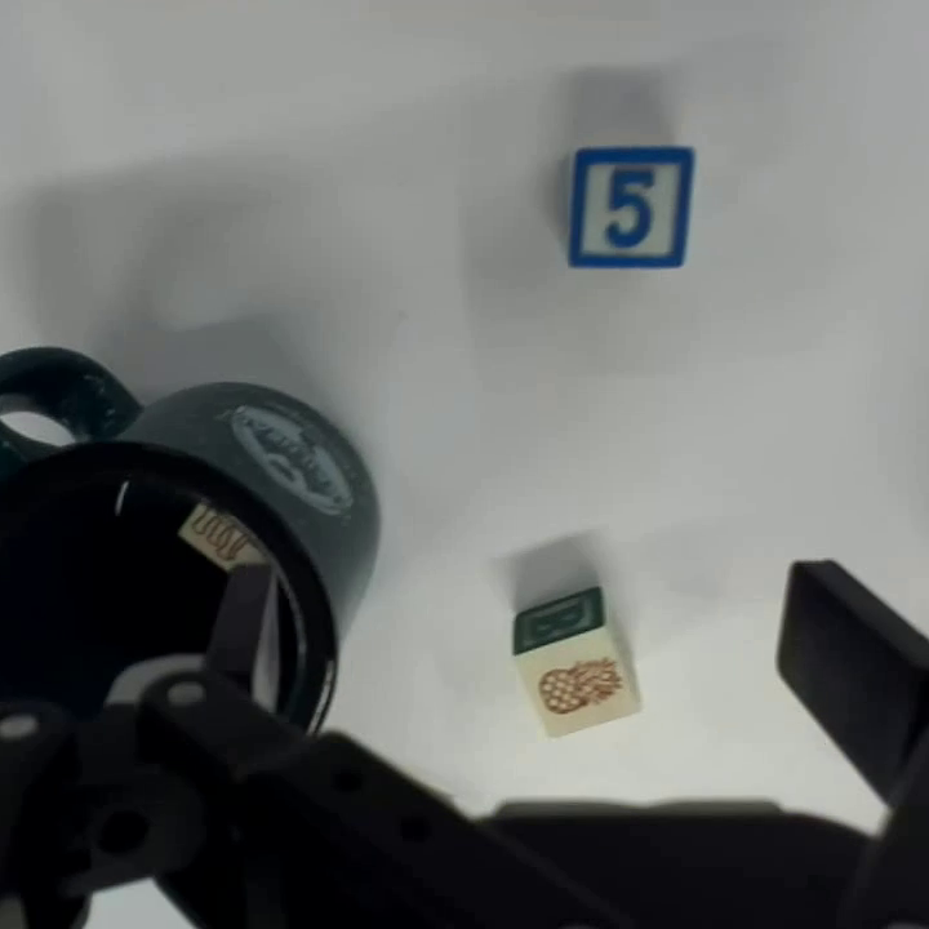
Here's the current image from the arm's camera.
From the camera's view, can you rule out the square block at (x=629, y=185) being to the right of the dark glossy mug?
No

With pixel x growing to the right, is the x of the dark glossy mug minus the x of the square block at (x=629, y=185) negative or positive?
Negative

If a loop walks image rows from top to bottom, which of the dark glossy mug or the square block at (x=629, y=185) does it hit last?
The dark glossy mug

